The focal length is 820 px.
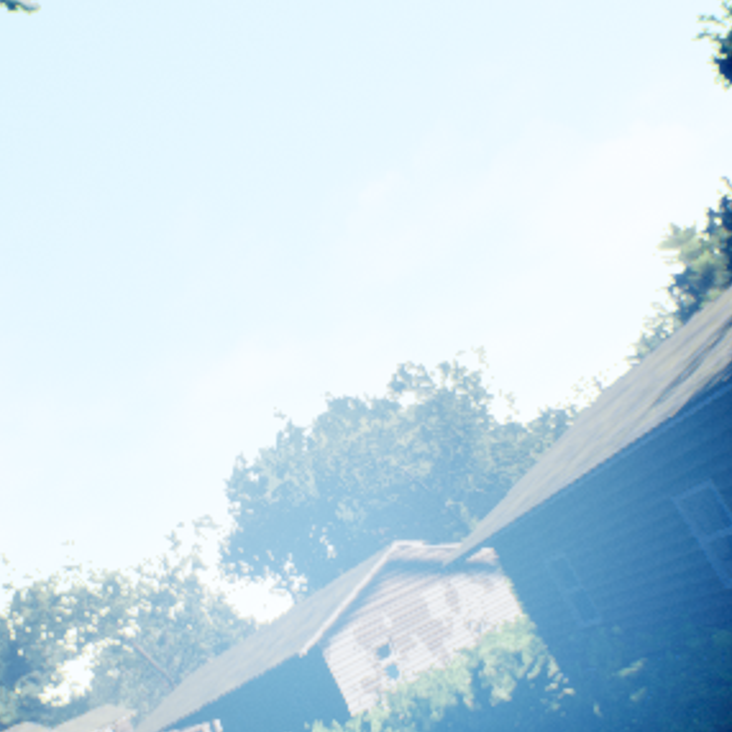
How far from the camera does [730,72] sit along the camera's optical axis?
6288 centimetres

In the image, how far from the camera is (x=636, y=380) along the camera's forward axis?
17.7 m

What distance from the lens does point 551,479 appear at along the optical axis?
50.4ft

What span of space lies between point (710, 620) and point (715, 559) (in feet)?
4.16

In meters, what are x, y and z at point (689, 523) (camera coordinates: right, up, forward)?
(5.00, -2.55, 12.94)

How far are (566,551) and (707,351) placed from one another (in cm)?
576

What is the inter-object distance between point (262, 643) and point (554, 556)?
68.6ft

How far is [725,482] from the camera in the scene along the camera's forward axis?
11994mm

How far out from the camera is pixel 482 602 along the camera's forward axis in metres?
33.4

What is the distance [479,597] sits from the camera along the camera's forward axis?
33.5m

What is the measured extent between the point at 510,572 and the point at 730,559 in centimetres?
581

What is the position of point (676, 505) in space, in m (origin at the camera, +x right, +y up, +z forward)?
(4.84, -2.29, 13.06)

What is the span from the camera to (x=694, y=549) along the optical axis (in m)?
13.0

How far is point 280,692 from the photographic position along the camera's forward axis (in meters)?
30.0

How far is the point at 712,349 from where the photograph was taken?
1222cm

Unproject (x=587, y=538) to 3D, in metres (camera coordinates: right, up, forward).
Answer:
(4.19, -3.42, 15.70)
